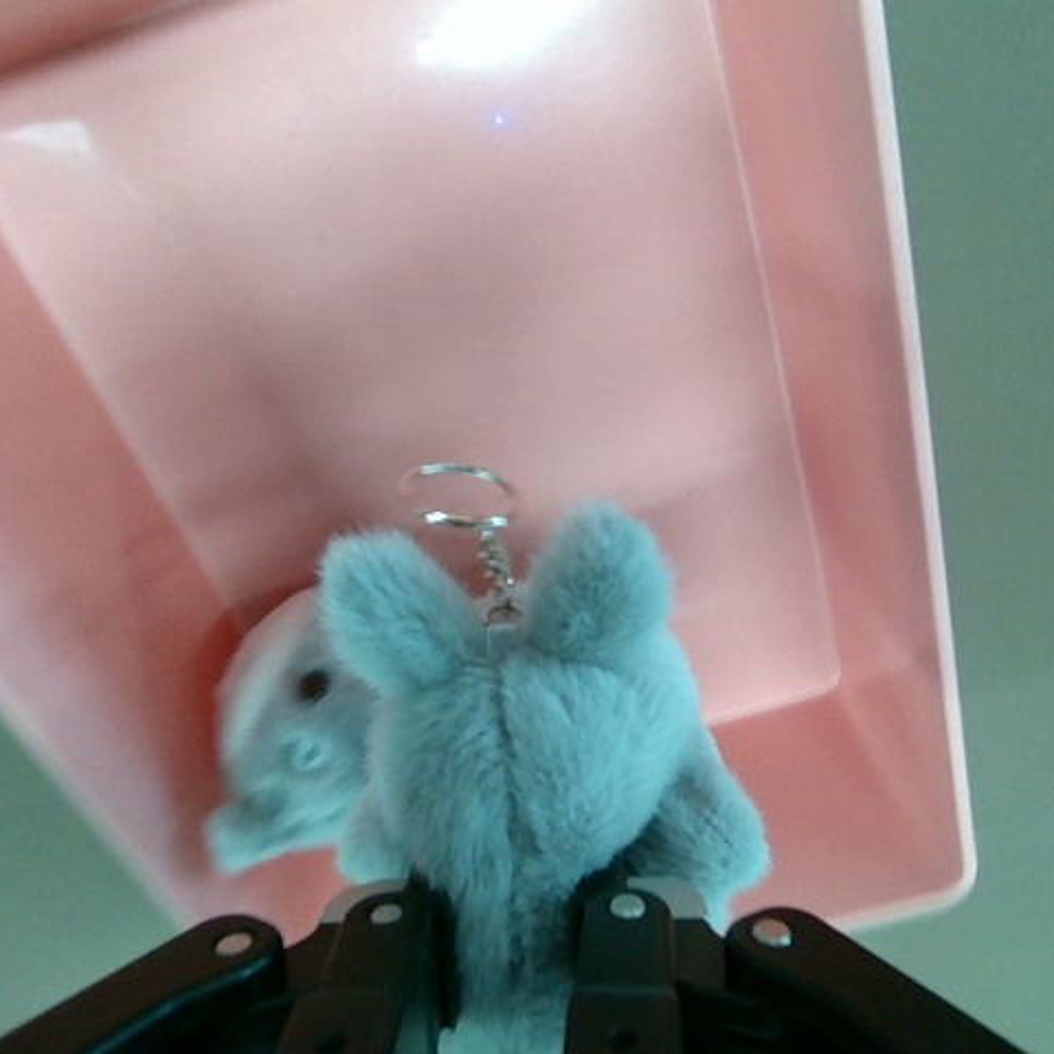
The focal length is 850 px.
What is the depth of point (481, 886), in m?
0.124
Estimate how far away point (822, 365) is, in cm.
26.1
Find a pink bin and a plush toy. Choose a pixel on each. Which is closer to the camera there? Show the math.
Pink bin: at (229, 262), depth ≈ 26.0 cm
Plush toy: at (541, 745), depth ≈ 13.4 cm
Compare the depths: 13.4 < 26.0
Answer: plush toy
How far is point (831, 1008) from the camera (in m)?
0.094
